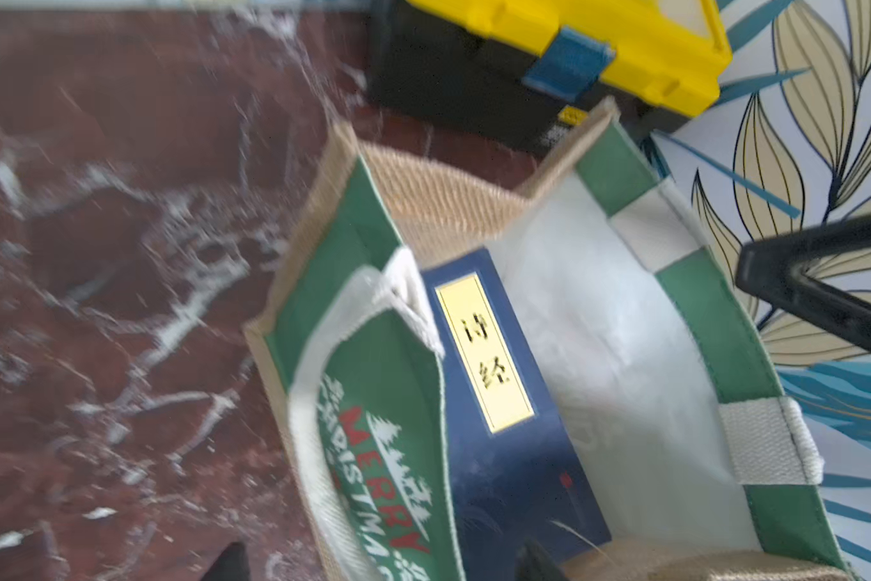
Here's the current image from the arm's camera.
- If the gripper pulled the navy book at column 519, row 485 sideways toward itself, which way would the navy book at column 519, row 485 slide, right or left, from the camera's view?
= left
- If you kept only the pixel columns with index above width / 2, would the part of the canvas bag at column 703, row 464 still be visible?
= yes
